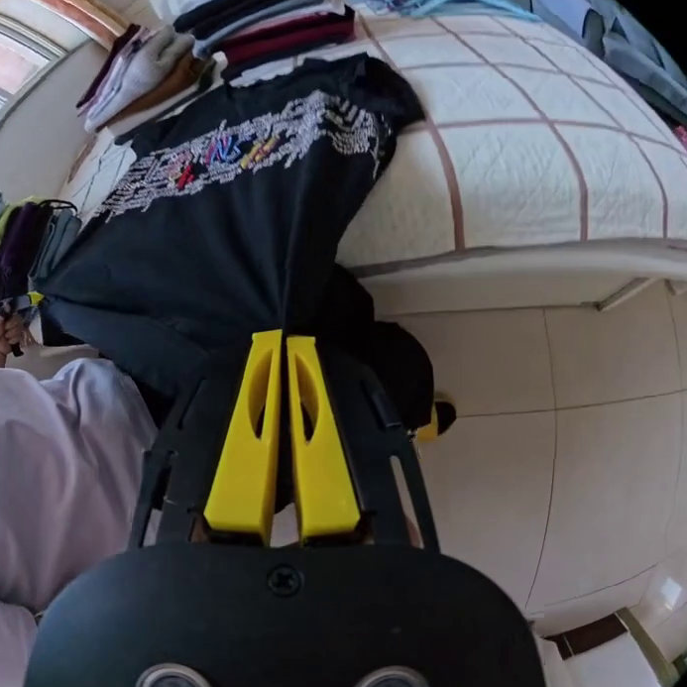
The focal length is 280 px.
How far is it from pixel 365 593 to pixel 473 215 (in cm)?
35.5

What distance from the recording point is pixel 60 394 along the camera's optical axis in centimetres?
24.7

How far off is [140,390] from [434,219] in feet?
1.486

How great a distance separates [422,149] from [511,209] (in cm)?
12.3

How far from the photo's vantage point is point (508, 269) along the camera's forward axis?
353 millimetres

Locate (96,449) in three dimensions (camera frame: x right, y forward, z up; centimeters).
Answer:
(-28.8, 22.5, -12.2)

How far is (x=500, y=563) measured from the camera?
23.52 inches

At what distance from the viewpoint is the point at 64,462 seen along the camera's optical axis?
0.610 feet

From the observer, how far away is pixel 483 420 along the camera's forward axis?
0.706 m

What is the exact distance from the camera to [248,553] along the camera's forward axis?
42 millimetres

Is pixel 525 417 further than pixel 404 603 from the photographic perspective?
Yes

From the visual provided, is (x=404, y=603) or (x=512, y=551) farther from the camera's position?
(x=512, y=551)

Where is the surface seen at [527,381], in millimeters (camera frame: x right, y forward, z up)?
(520, 693, -91)

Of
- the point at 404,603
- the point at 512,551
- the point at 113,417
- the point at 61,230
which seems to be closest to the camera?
the point at 404,603

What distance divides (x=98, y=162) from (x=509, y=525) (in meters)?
1.738

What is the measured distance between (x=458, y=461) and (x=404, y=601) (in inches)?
30.65

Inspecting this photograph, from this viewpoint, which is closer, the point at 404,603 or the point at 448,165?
the point at 404,603

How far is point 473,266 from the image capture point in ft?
1.151

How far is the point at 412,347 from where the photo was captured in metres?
0.306

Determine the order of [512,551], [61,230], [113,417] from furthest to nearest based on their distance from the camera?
[512,551], [61,230], [113,417]

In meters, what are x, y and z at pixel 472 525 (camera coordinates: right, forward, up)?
(0.392, 0.650, -0.498)

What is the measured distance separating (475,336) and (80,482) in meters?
0.886

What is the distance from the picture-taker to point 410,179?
0.295 meters
